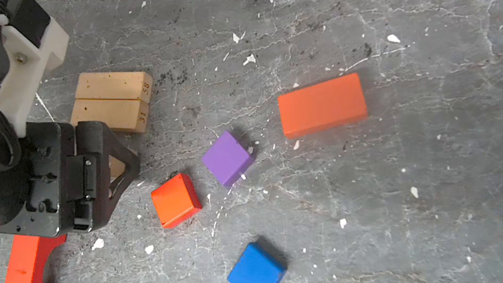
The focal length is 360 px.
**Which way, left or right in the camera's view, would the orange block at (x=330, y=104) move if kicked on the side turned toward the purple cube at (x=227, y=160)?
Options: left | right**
right

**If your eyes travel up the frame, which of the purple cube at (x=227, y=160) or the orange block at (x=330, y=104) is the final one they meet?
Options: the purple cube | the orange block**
the orange block

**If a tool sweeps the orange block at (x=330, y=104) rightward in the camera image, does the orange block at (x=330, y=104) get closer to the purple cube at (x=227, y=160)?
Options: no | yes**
no

